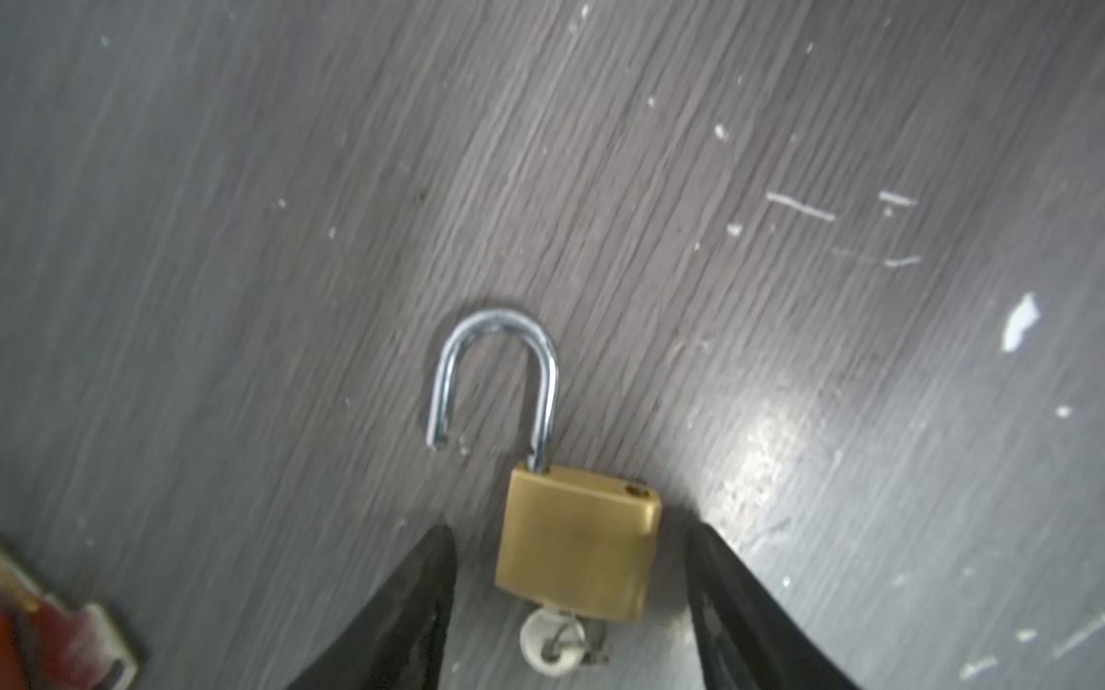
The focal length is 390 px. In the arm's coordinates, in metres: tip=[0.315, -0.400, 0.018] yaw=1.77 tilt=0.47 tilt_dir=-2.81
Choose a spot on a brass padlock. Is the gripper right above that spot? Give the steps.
Brass padlock: at (580, 523)
Spot straight below the gripper: (563, 552)
Error right in the image ≈ 0.004 m
Error up in the image ≈ 0.009 m
Image right, in the arm's axes = (cos(yaw), sin(yaw)) = (cos(1.77), sin(1.77)) = (-0.198, 0.980)
Image up, in the arm's axes = (-sin(yaw), cos(yaw)) = (-0.980, -0.198)
Move = error right · image right + error up · image up = 0.004 · (-0.198, 0.980) + 0.009 · (-0.980, -0.198) = (-0.010, 0.002) m
New position = tip + move = (0.315, -0.400) + (-0.010, 0.002) = (0.305, -0.398) m
Distance to move = √((-0.010)² + 0.002²) = 0.010 m
Lined up (within 0.02 m)? 0.010 < 0.02, so yes
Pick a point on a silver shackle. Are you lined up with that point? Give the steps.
Silver shackle: at (492, 319)
Spot straight below the gripper: (563, 552)
Error right in the image ≈ -0.017 m
Error up in the image ≈ 0.053 m
Image right, in the arm's axes = (cos(yaw), sin(yaw)) = (cos(1.77), sin(1.77)) = (-0.198, 0.980)
Image up, in the arm's axes = (-sin(yaw), cos(yaw)) = (-0.980, -0.198)
Move = error right · image right + error up · image up = -0.017 · (-0.198, 0.980) + 0.053 · (-0.980, -0.198) = (-0.049, -0.027) m
New position = tip + move = (0.315, -0.400) + (-0.049, -0.027) = (0.266, -0.427) m
Distance to move = √((-0.049)² + (-0.027)²) = 0.056 m
Lined up (within 0.02 m)? 0.056 ≥ 0.02, so no
